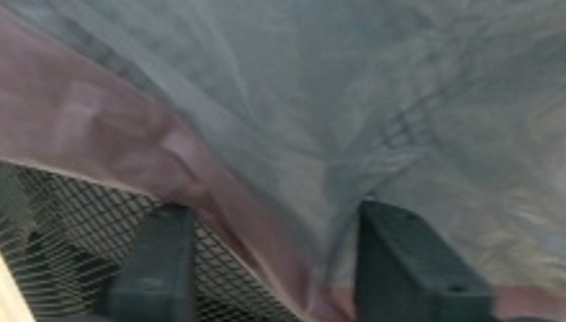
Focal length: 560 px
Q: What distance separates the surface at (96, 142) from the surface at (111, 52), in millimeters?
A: 16
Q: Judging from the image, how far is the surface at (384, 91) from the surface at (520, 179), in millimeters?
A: 35
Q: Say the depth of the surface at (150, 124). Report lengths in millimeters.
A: 91
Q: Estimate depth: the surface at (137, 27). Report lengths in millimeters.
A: 85
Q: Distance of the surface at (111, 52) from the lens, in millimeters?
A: 86
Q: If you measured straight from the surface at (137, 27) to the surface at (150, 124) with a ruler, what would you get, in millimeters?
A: 16
